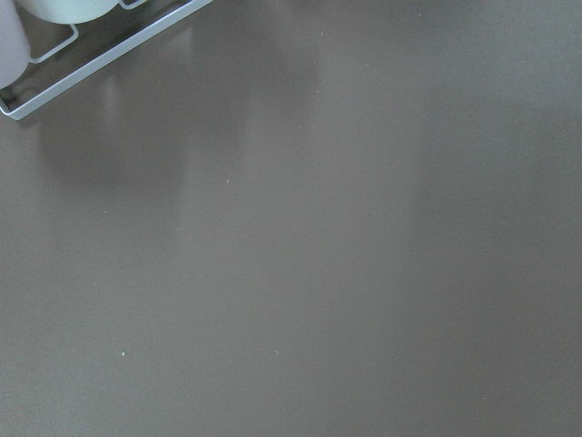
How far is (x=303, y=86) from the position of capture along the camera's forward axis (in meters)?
0.365

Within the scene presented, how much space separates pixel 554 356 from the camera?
0.368 metres

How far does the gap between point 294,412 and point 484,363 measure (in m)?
0.168

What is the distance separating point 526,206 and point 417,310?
13.5 cm

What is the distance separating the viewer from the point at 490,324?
366 mm

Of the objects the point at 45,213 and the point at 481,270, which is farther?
the point at 481,270

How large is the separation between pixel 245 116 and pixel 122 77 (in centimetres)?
10.8

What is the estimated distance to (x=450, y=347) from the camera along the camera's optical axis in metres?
0.362

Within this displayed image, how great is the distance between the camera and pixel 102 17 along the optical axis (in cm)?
35.2

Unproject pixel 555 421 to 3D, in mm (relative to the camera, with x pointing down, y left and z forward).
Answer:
(174, -229, 365)

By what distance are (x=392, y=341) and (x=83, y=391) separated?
25.5 centimetres

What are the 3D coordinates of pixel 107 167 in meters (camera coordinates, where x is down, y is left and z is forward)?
(-0.045, 0.152, 0.349)

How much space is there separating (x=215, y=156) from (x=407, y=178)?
0.547ft

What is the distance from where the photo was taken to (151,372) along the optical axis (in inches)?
13.49

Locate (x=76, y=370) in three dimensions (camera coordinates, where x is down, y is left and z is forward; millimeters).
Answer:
(120, 172, 338)

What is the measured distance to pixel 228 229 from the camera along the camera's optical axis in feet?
1.160

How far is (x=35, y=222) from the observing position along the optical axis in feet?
1.125

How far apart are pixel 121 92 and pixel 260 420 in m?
0.295

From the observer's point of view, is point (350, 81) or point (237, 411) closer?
point (237, 411)

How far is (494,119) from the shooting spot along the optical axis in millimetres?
376
